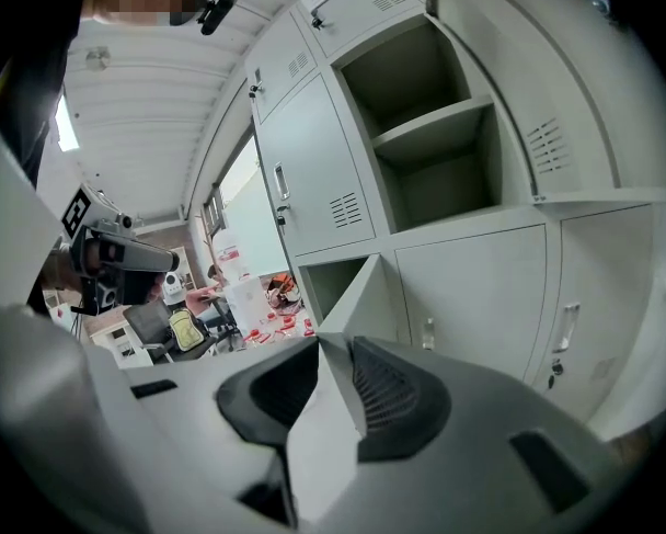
The range from the camera to pixel 354,152 is 0.9 feet.
The range from the camera to pixel 191,285 is 10.3 feet.
Looking through the camera, pixel 286,264 is about 5.9 feet away.
The actual distance between pixel 349,194 and pixel 244,152 is close to 7.8 feet.
Between pixel 193,349 and pixel 181,205, the one that lies farther from the camera is pixel 181,205.
In camera coordinates, pixel 244,152 has a depth of 5.9 feet.
Measured from the camera, pixel 349,194 is 1.0 feet away.
